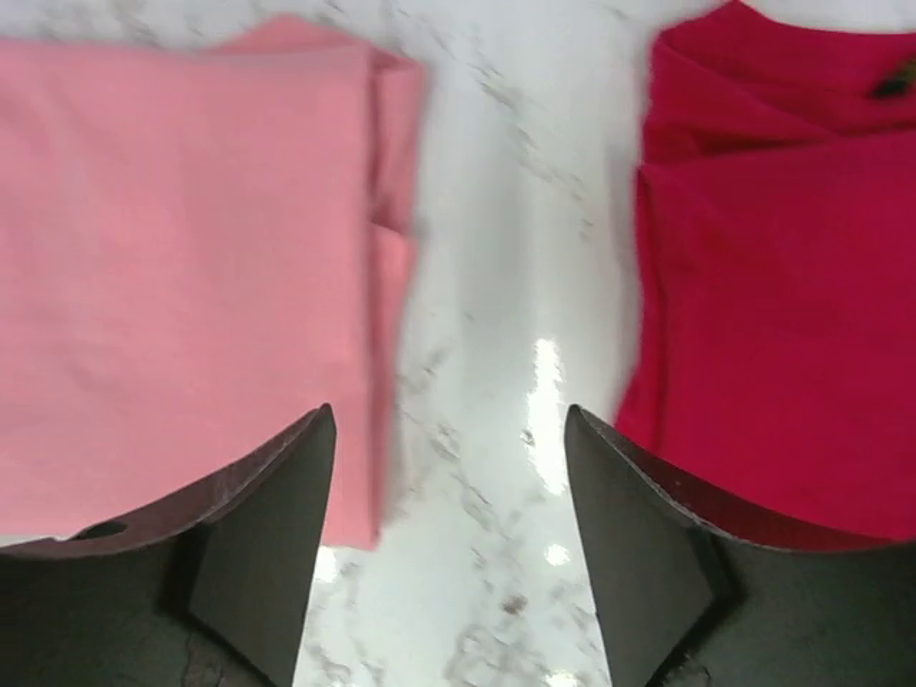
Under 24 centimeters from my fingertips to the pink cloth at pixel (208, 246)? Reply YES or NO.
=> YES.
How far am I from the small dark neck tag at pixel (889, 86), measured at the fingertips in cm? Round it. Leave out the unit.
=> 23
